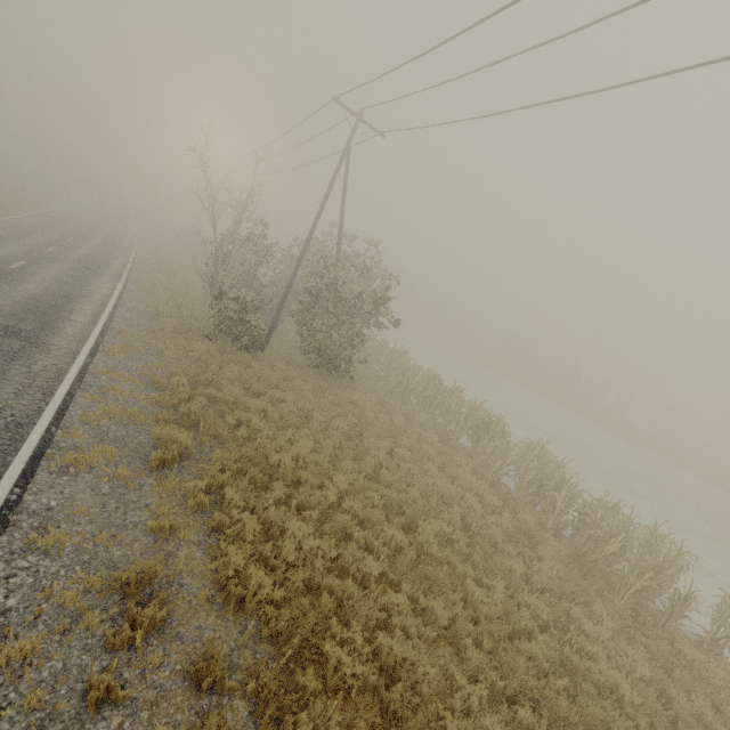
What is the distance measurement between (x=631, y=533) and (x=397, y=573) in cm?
826

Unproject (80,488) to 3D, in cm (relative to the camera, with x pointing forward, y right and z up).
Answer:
(641, -499, -217)

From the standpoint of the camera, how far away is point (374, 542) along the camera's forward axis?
308 inches

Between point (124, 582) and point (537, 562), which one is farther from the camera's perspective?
point (537, 562)

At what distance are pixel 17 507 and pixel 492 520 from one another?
1054cm

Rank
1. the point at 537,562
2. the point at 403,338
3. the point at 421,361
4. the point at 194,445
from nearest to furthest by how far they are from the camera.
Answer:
the point at 194,445
the point at 537,562
the point at 421,361
the point at 403,338

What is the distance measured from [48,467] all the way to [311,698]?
579 centimetres

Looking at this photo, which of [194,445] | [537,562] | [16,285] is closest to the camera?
[194,445]

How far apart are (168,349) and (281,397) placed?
417cm

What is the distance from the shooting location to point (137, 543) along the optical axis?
583 cm

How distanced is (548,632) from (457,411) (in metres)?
11.2

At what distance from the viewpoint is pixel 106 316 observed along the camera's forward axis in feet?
46.9

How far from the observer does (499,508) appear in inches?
469

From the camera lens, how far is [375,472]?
441 inches

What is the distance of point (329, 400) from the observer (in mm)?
14797

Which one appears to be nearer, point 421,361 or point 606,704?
point 606,704

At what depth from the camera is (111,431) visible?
321 inches

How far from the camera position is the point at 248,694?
14.2ft

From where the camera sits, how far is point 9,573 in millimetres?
4727

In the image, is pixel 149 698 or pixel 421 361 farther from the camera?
pixel 421 361
